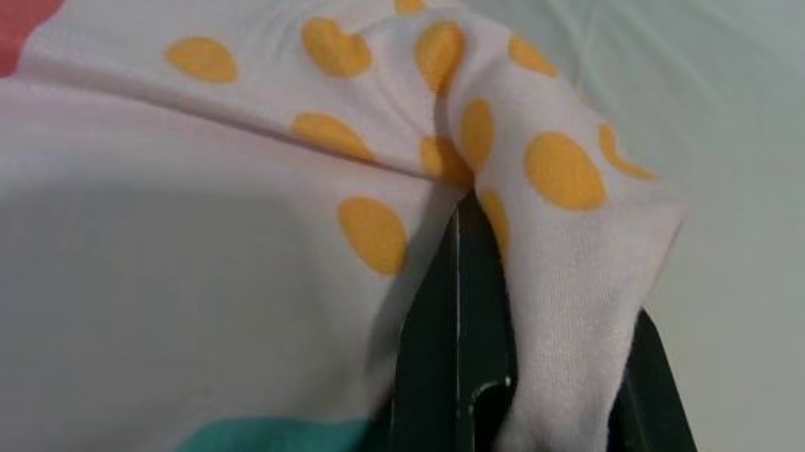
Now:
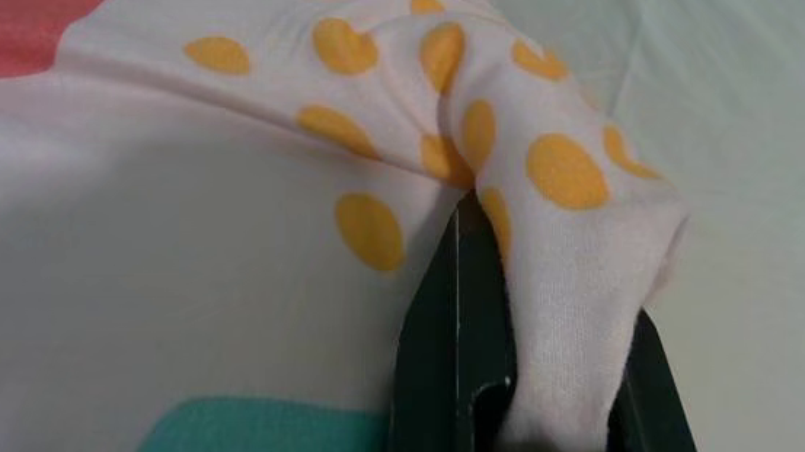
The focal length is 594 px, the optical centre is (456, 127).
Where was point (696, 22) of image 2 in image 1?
[631, 65]
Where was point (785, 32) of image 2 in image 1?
[709, 75]
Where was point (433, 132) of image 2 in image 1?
moved
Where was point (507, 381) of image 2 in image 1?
on the gripper
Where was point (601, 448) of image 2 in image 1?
on the gripper
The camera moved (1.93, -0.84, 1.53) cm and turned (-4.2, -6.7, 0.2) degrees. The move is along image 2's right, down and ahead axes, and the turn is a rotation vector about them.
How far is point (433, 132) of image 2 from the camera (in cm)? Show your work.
In image 1: it moved, so can't triangulate
Estimated depth ≈ 11.1 cm
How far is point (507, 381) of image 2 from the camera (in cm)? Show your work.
In image 1: it moves with the camera, so can't triangulate
Estimated depth ≈ 6.3 cm
